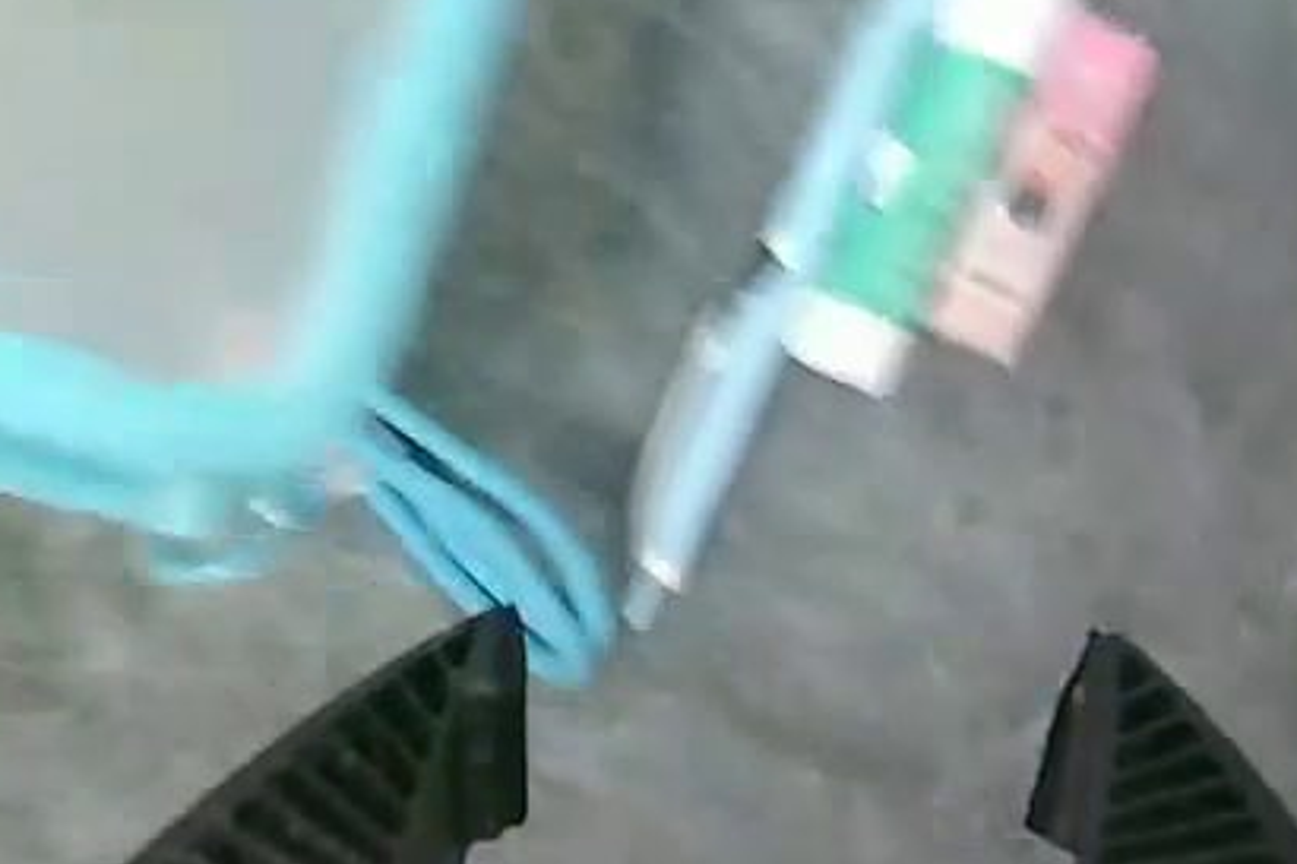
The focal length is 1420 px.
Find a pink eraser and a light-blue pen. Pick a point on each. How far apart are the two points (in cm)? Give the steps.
Pink eraser: pixel (1026, 226), depth ≈ 25.4 cm
Light-blue pen: pixel (716, 400), depth ≈ 26.0 cm
Difference across the image ≈ 6.3 cm
Depth difference = 26.0 - 25.4 = 0.6 cm
Total distance = √(difference across the image² + depth difference²) = √(6.3² + 0.6²) = 6.3 cm
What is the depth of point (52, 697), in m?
0.264
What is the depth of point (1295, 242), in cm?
26.0
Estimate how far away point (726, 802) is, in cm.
27.1
